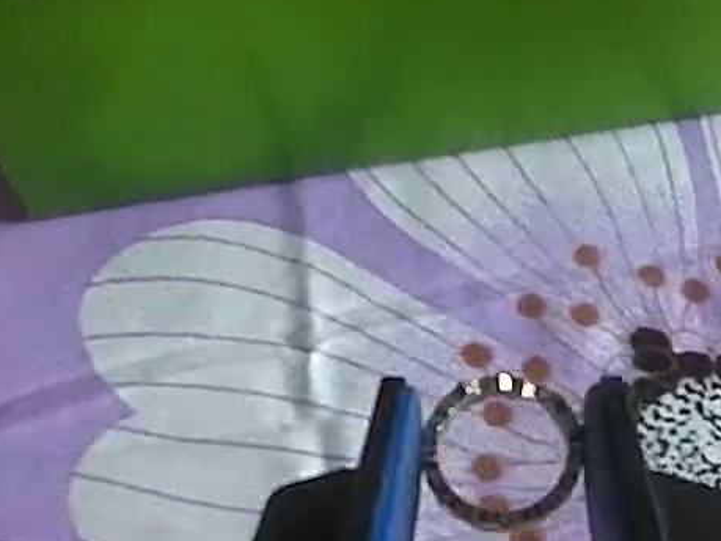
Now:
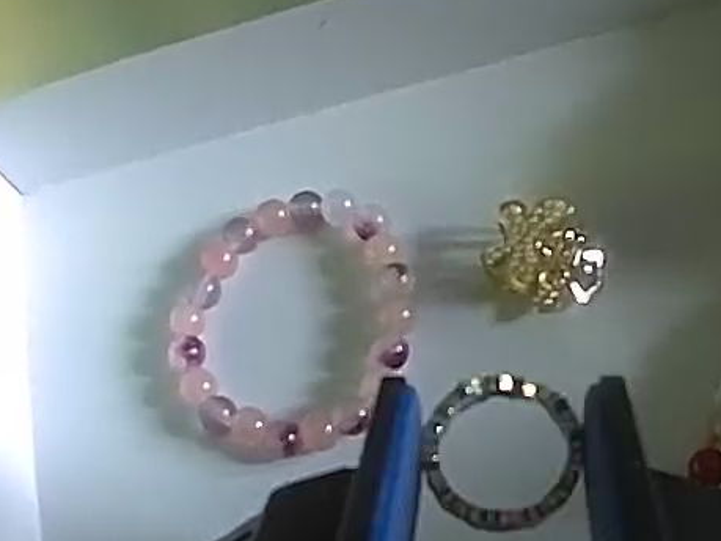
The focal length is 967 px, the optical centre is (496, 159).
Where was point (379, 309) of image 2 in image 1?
out of view
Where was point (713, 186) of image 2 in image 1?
out of view
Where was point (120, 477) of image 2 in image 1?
out of view
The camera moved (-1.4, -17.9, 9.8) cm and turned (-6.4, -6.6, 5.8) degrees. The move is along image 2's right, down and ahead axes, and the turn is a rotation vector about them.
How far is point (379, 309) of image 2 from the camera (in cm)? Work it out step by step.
Same point in image 1: out of view, so can't triangulate
Depth by eye ≈ 19.9 cm
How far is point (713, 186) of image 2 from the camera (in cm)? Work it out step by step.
Same point in image 1: out of view, so can't triangulate
Depth by eye ≈ 20.8 cm
